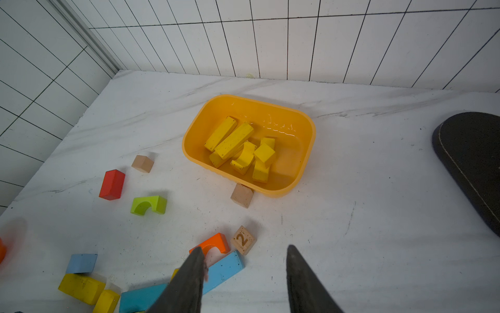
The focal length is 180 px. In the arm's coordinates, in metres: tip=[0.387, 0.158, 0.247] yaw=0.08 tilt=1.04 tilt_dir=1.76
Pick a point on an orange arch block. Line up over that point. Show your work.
Orange arch block: at (217, 241)
Where the gripper would land: (269, 268)
Gap right in the image: about -0.081 m
Gap up in the image: about 0.035 m
Image right, in the arm's axes = (cos(yaw), sin(yaw)) = (cos(0.08), sin(0.08)) = (0.997, 0.080)
Image up, in the arm's axes = (-sin(yaw), cos(yaw)) = (-0.080, 0.997)
Move = gap right * image right + gap up * image up = -0.081 * (0.997, 0.080) + 0.035 * (-0.080, 0.997) = (-0.084, 0.028) m
Goal = tip + move = (0.387, 0.158) + (-0.084, 0.028) = (0.303, 0.186) m
Distance to move = sqrt((-0.084)^2 + 0.028^2) = 0.089 m
Lined up to begin with (within 0.02 m)? 0.089 >= 0.02, so no
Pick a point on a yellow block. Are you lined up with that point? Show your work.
Yellow block: at (228, 125)
Where the gripper would land: (269, 268)
Gap right in the image: about -0.076 m
Gap up in the image: about 0.270 m
Image right, in the arm's axes = (cos(yaw), sin(yaw)) = (cos(0.08), sin(0.08)) = (0.997, 0.080)
Image up, in the arm's axes = (-sin(yaw), cos(yaw)) = (-0.080, 0.997)
Move = gap right * image right + gap up * image up = -0.076 * (0.997, 0.080) + 0.270 * (-0.080, 0.997) = (-0.097, 0.263) m
Goal = tip + move = (0.387, 0.158) + (-0.097, 0.263) = (0.290, 0.421) m
Distance to move = sqrt((-0.097)^2 + 0.263^2) = 0.280 m
Lined up (within 0.02 m)? 0.280 >= 0.02, so no
